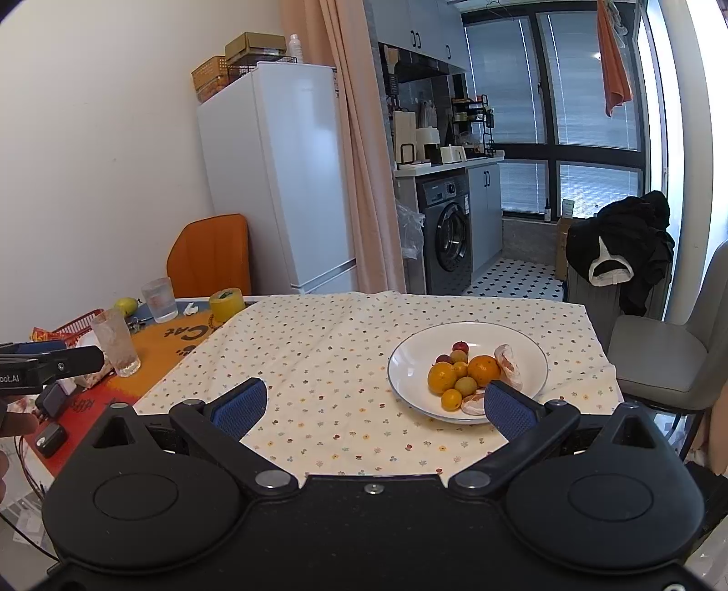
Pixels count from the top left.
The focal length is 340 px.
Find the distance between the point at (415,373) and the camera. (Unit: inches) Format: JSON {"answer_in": 17.8}
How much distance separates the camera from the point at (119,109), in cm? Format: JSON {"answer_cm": 96.1}
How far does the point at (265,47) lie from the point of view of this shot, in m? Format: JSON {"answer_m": 1.001}
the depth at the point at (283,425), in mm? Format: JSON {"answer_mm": 404}
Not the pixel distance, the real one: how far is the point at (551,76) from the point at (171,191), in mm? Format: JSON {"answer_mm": 2771}
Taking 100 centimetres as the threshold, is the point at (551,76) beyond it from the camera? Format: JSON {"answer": true}
